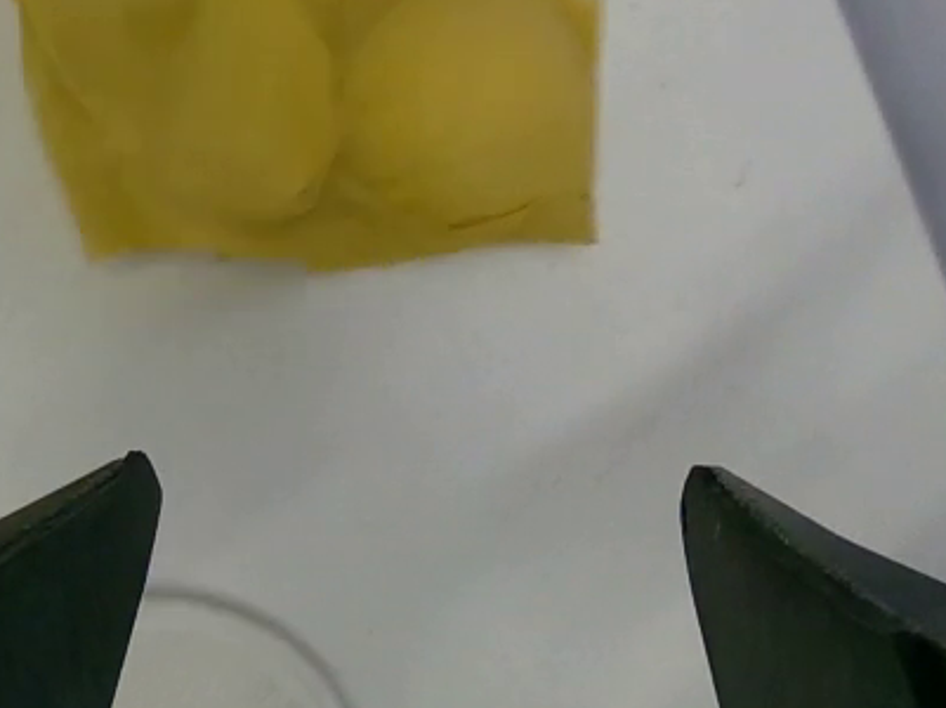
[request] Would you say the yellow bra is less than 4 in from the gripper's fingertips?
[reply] No
